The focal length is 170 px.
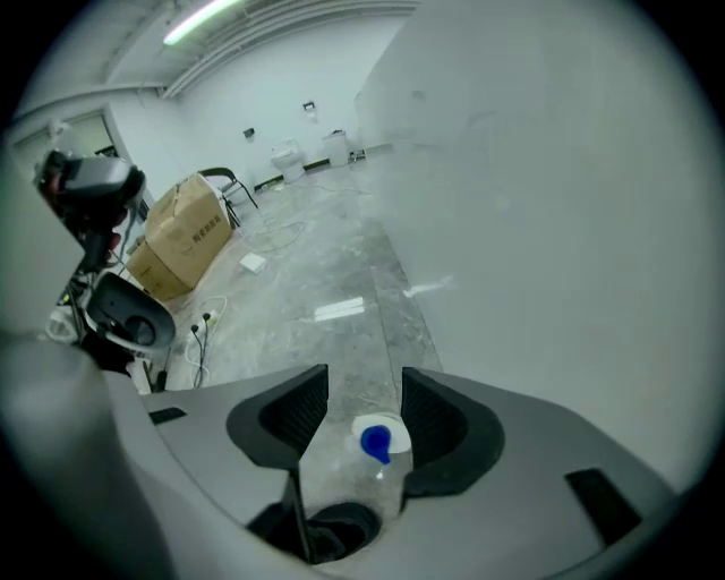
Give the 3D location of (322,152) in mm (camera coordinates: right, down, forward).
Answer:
(-750, -2382, 2614)

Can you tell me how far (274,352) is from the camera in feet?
1.648

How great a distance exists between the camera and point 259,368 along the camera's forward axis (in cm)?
47.3

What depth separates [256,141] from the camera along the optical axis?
7.334ft

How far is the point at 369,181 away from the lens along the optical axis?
1411 mm

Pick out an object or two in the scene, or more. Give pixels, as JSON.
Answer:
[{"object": "cardboard box", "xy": [181, 244]}, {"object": "bottle", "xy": [382, 440]}]

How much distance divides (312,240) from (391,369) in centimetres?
75.9

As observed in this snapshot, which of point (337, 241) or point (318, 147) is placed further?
point (318, 147)

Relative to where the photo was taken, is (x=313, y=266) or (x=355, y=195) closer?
(x=313, y=266)

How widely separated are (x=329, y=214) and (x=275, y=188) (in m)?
1.958

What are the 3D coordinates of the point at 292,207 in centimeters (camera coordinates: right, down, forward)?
(-62.6, -67.5, 138.2)

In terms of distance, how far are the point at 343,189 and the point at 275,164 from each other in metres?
1.677

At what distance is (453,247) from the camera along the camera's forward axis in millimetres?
223

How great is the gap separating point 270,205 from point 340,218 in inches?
47.53

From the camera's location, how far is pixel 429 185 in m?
0.229

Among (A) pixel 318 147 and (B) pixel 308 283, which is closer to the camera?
(B) pixel 308 283

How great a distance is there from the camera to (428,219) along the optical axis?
275 mm

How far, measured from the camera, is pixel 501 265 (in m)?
0.142
